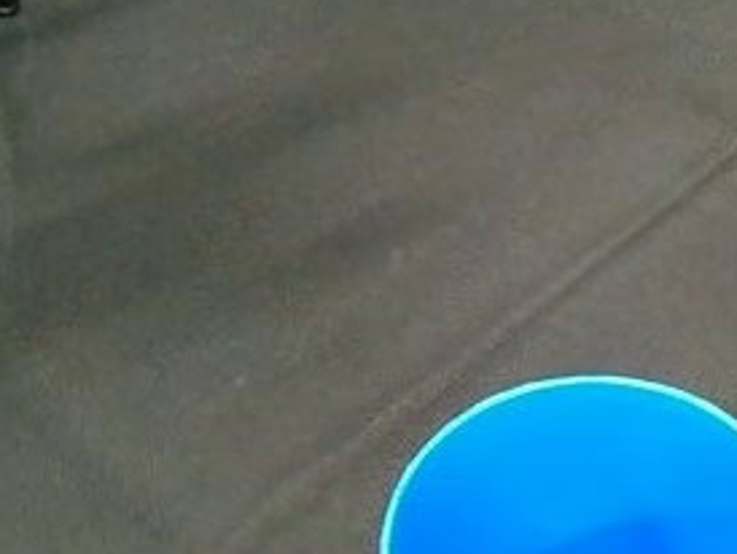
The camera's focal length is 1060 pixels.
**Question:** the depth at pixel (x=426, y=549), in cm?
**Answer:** 17.2 centimeters

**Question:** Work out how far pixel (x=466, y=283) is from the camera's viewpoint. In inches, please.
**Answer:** 12.3 inches

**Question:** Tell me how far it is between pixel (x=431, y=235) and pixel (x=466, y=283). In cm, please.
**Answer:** 2.4 centimeters

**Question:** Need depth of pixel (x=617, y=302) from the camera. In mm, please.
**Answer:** 298 millimeters

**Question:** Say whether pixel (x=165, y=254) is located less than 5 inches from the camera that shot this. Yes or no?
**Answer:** No

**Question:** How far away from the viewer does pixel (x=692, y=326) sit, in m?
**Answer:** 0.287 meters

